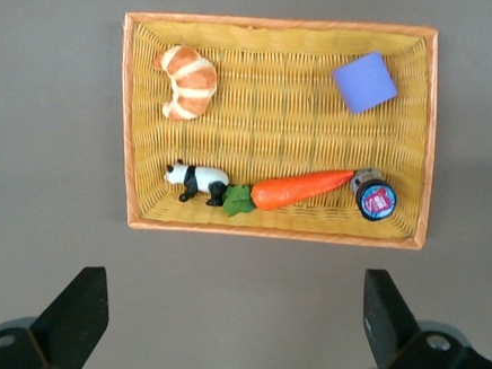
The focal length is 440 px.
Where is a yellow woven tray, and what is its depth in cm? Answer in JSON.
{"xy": [278, 120], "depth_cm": 61.6}
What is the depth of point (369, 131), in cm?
60.8
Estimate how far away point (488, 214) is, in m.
0.615
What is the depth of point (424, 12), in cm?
59.1
